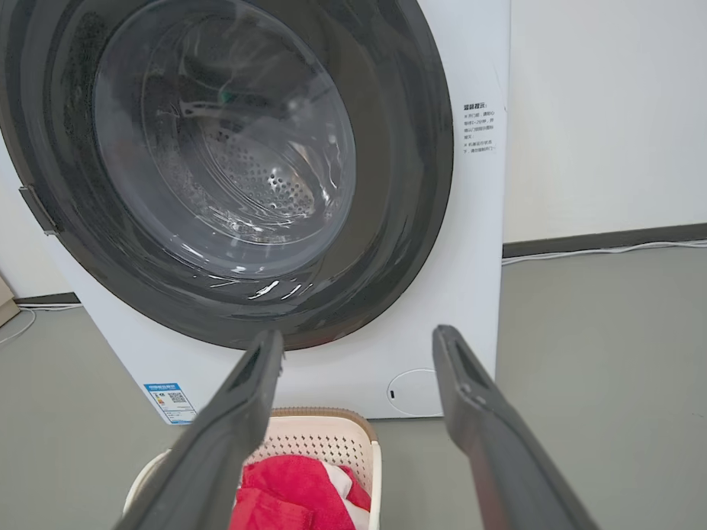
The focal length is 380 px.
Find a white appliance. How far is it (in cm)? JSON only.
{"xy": [255, 139], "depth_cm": 42.6}
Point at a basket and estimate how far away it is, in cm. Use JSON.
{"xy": [322, 433], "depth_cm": 52.1}
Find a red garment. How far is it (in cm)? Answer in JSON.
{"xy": [288, 512], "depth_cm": 45.6}
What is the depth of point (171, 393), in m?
0.653
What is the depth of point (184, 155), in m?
0.446
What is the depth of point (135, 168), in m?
0.448
